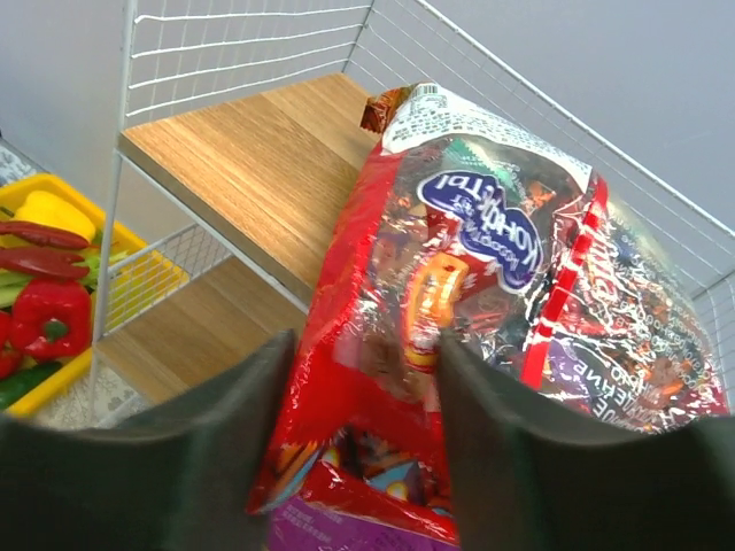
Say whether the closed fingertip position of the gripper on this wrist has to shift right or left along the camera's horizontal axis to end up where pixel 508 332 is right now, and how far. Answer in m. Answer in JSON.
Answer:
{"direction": "right", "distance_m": 0.051}

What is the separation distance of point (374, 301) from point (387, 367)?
18 mm

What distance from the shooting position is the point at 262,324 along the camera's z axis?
1.195ft

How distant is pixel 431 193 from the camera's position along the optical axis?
152 mm

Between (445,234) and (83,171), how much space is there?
0.679 m

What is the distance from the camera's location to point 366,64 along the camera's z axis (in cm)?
32.6

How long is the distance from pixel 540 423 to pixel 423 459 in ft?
0.228

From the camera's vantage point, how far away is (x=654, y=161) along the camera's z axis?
357 millimetres

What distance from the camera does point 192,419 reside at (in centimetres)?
7.5

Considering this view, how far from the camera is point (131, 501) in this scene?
5.3 cm

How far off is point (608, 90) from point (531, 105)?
0.094m

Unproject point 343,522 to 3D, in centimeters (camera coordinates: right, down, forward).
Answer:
(-1.3, 12.7, 23.5)

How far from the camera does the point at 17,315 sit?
43.1 centimetres

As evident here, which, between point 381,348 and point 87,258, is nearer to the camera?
point 381,348

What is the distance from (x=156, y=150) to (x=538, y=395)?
178mm

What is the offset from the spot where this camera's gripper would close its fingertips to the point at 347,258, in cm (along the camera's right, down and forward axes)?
(-0.4, -2.5, -2.0)

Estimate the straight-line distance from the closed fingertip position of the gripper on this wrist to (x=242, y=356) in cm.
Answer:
21.3

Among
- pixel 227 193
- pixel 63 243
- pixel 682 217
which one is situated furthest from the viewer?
pixel 63 243

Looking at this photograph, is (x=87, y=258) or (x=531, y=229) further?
(x=87, y=258)

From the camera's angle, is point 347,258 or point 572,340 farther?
point 572,340

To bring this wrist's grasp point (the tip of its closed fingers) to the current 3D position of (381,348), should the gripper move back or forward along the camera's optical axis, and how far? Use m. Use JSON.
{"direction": "back", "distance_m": 0.032}

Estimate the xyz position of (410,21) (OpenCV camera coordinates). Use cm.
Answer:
(2.9, -17.5, 30.1)

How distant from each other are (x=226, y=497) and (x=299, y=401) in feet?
0.103

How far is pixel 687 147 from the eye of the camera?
342 mm

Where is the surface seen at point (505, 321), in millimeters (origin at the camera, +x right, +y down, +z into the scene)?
(49, 15, 159)

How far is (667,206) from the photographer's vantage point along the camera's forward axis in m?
0.289

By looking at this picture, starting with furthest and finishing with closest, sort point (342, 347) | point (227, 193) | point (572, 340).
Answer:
point (227, 193) > point (572, 340) > point (342, 347)
